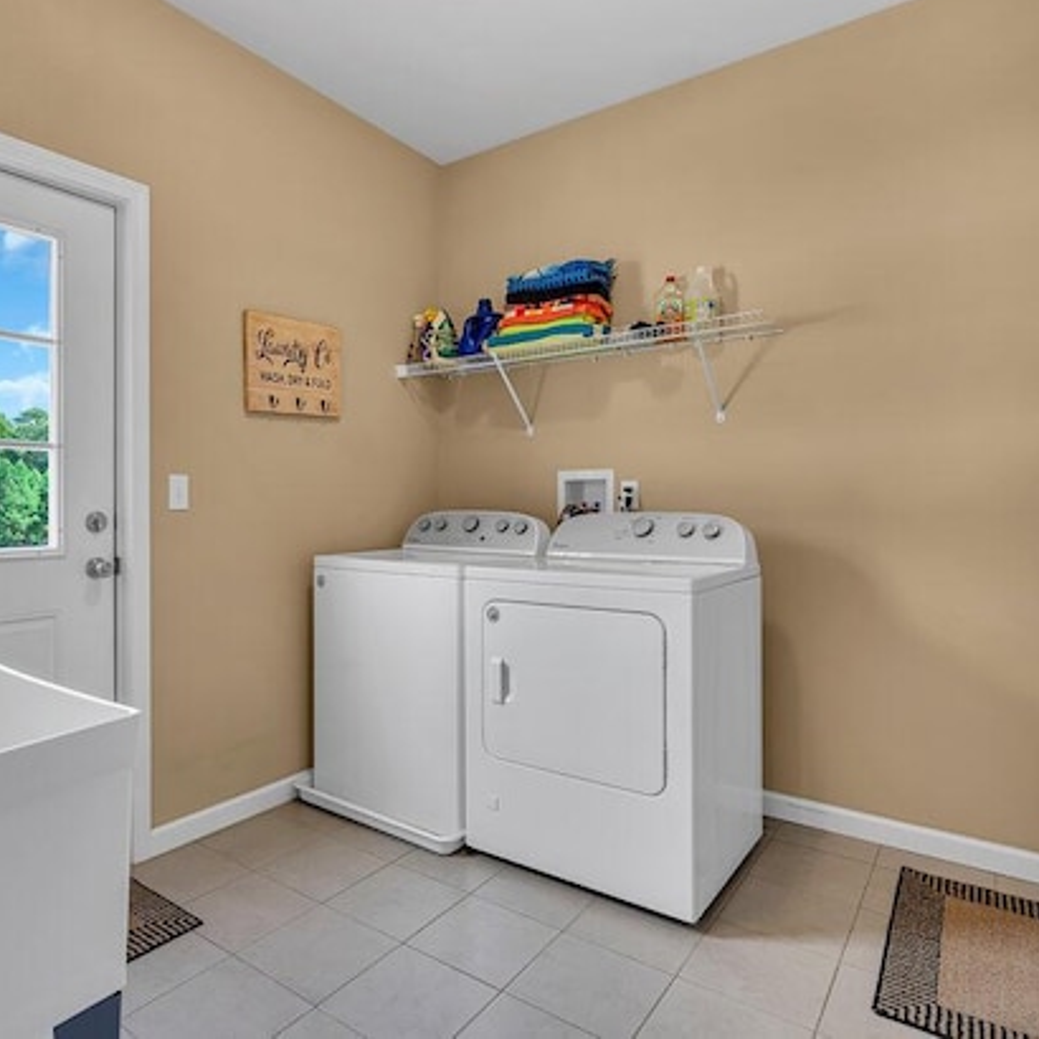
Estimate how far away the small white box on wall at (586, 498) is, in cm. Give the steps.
Edges: (557, 495), (616, 495)
Actual size ≈ 22.9 cm
Size in pixels = 616 − 557 = 59 px
Focal length ≈ 760 px
Distance = focal length × actual size ÷ size in pixels = 760 × 22.9 ÷ 59 = 295.0 cm
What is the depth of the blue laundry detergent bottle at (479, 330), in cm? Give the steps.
Edges: (493, 301), (459, 354)
Actual size ≈ 25.3 cm
Size in pixels = √((493 − 459)² + (354 − 301)²) = 63 px
Distance = focal length × actual size ÷ size in pixels = 760 × 25.3 ÷ 63 = 305.2 cm
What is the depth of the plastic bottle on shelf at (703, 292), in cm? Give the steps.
Edges: (702, 265), (702, 326)
Actual size ≈ 20.9 cm
Size in pixels = 326 − 265 = 61 px
Distance = focal length × actual size ÷ size in pixels = 760 × 20.9 ÷ 61 = 260.4 cm
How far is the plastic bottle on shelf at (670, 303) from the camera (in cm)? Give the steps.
Edges: (672, 274), (669, 339)
Actual size ≈ 22.6 cm
Size in pixels = √((672 − 669)² + (339 − 274)²) = 65 px
Distance = focal length × actual size ÷ size in pixels = 760 × 22.6 ÷ 65 = 264.2 cm
